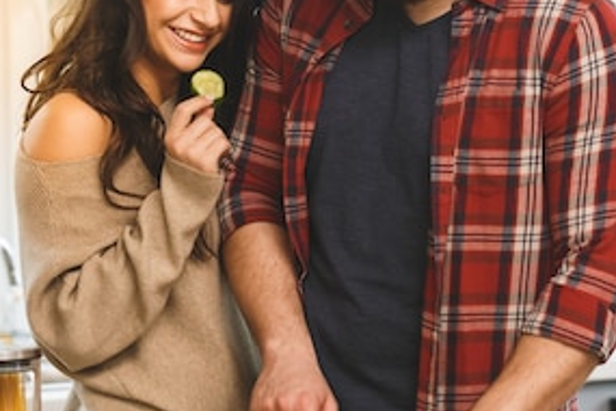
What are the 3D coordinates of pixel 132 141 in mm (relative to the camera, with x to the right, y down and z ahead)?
(-230, -84, 2733)

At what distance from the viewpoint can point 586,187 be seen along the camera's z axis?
8.64 ft

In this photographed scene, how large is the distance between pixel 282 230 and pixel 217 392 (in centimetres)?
24

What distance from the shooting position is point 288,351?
2.68 meters

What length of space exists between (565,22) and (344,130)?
33 cm

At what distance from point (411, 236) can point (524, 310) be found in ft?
0.58

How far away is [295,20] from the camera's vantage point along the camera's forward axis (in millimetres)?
2822

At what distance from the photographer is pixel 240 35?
2.89m

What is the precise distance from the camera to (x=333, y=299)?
2.78m

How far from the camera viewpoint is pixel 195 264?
9.14 feet

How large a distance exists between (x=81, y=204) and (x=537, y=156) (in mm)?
596

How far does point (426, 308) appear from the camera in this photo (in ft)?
8.94

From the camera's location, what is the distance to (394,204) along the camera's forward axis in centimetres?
274

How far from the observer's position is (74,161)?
271 centimetres

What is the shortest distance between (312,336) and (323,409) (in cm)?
18

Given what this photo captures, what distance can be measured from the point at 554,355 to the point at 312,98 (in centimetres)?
50

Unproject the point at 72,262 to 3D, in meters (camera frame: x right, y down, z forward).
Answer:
(-0.31, 0.07, 2.69)

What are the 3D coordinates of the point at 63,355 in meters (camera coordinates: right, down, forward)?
(-0.32, 0.20, 2.72)
